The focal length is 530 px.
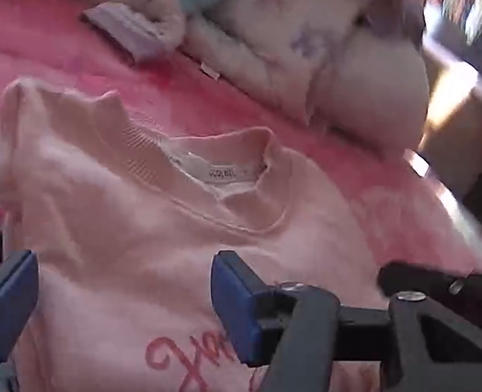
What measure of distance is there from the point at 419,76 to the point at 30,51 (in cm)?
39.2

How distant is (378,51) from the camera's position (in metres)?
0.527

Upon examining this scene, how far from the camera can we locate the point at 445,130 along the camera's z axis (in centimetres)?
121.7

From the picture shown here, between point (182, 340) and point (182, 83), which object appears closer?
point (182, 340)

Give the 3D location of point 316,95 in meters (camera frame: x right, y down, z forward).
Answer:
(0.074, -0.095, 0.500)

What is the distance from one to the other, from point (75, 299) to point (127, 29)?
299mm

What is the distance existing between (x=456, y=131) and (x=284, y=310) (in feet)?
3.990

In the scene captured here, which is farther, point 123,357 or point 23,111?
point 23,111

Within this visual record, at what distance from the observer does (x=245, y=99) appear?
487 mm

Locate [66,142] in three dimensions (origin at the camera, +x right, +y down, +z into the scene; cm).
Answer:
(-7.1, -2.2, 20.7)

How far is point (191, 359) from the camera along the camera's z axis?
166 mm

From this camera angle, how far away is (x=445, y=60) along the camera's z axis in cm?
124.1

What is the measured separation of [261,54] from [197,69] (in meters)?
0.070

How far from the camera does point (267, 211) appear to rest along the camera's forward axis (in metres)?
0.260

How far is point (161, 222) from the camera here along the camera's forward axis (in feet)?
0.655

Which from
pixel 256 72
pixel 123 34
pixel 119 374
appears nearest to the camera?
pixel 119 374

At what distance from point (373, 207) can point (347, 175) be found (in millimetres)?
41

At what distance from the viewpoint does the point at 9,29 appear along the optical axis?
1.083 ft

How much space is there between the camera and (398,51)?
0.533 meters

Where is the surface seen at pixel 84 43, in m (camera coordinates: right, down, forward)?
(-0.118, -0.116, 0.379)

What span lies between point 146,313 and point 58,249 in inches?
1.44

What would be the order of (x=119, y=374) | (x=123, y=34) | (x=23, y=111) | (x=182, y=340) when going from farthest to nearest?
(x=123, y=34)
(x=23, y=111)
(x=182, y=340)
(x=119, y=374)

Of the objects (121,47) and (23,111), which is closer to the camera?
(23,111)
